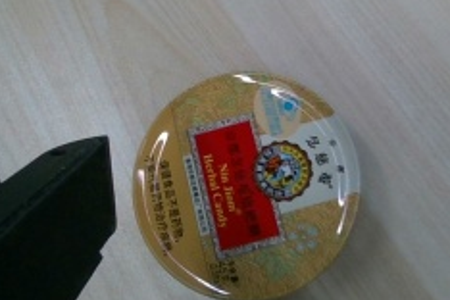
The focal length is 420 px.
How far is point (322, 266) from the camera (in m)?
0.119
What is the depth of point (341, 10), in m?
0.163
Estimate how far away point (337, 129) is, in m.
0.128
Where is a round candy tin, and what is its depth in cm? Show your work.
Location: (247, 185)
Endpoints: (135, 187), (358, 187)
Apparent size = 358 - 135 = 223 px
Real size ~ 6.7 cm
Depth = focal length * real size / apparent size = 420 * 6.7 / 223 = 12.6 cm
